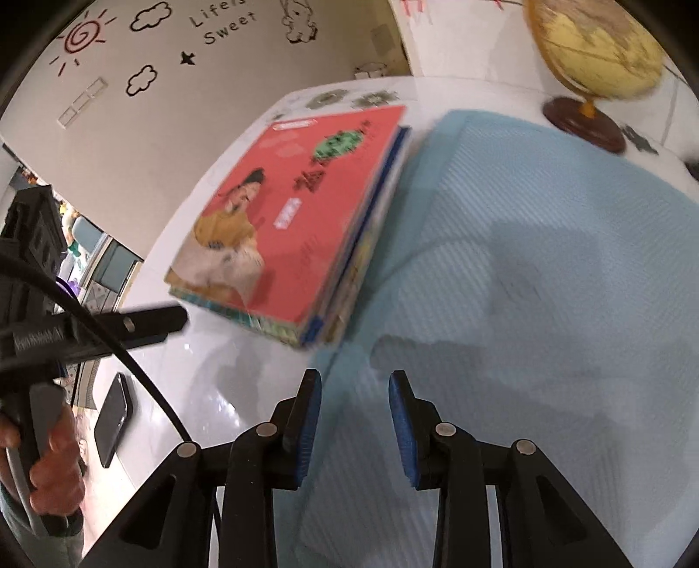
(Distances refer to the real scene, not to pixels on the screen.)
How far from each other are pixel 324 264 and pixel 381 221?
0.07 meters

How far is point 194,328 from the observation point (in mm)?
242

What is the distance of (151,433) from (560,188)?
46.9 centimetres

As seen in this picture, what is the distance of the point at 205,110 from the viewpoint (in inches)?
35.59

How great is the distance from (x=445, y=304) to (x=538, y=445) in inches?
4.23

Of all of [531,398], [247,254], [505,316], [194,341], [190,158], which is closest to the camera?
[531,398]

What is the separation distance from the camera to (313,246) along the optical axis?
0.15m

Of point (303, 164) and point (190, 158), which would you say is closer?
point (303, 164)

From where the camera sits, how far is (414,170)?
221mm

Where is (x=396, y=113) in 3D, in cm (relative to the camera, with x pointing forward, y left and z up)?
(19.5, -3.9, 17.9)

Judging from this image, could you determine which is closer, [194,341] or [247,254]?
[247,254]

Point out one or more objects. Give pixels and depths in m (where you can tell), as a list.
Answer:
- black cable (144,376)
- quilted blue mat (524,262): 0.154 m

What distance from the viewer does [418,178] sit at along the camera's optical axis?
0.703 ft

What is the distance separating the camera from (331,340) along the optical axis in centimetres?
16.0

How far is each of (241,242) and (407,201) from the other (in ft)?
0.44

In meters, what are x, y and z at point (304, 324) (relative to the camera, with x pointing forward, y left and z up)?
(0.141, 0.026, -0.008)

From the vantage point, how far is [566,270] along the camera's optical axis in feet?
0.46

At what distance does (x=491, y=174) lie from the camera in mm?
189
